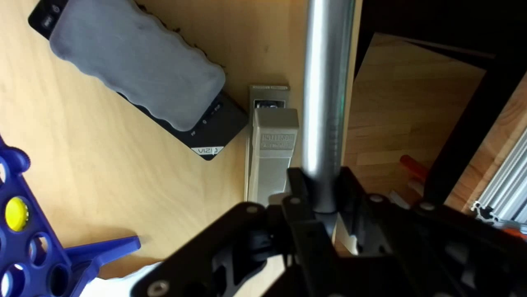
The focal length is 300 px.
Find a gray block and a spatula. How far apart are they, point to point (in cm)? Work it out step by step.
Gray block: pixel (138, 61), depth ~ 20.7 cm
Spatula: pixel (327, 90), depth ~ 13.8 cm
Offset across the image ~ 12.0 cm
Depth offset = 20.7 - 13.8 = 6.9 cm
Distance = sqrt(offset across the image**2 + depth offset**2) = sqrt(12.0**2 + 6.9**2) = 13.8 cm
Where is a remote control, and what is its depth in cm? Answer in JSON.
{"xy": [226, 120], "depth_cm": 24.4}
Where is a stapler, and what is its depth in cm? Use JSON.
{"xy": [273, 152], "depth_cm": 23.4}
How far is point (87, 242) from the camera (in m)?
0.314
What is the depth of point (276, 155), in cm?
23.6
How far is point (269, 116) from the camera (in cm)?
22.8
